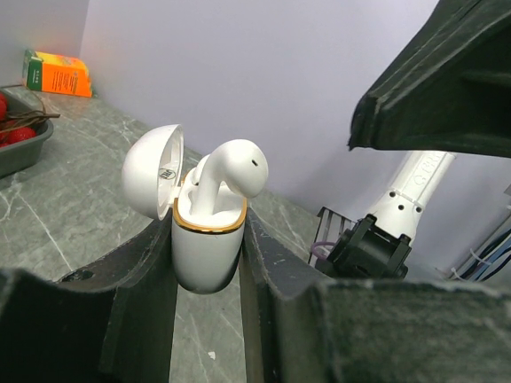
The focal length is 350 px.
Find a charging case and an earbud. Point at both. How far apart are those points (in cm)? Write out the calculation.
Charging case: pixel (206, 246), depth ≈ 9.7 cm
Earbud: pixel (238, 165), depth ≈ 9.5 cm
Offset in the image plane ≈ 2.4 cm
Depth offset = 9.7 − 9.5 = 0.2 cm
Straight-line distance = √(offset in the image plane² + depth offset²) = √(2.4² + 0.2²) = 2.4 cm
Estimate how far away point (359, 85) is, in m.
0.667
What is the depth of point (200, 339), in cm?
39.4
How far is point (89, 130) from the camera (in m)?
0.704
